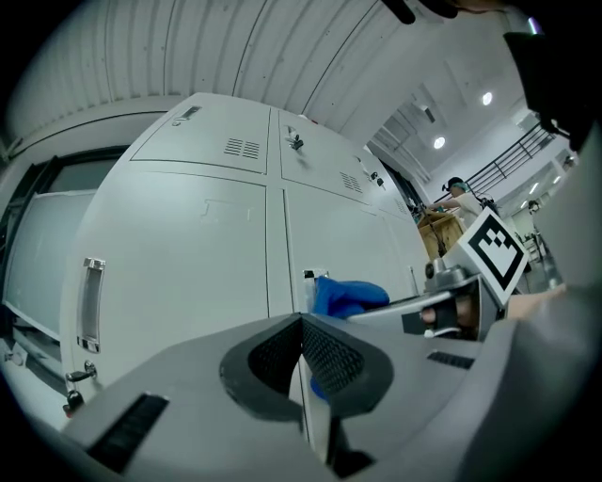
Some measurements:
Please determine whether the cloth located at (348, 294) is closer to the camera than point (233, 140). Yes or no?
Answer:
Yes
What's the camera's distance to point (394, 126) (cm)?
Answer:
Roughly 314.2 centimeters
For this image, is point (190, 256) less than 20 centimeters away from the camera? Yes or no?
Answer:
Yes
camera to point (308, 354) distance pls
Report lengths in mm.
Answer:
Roughly 90 millimeters
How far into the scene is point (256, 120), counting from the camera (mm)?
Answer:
Roughly 324 millimeters
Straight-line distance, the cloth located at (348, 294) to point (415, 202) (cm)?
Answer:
Roughly 533.0 centimeters
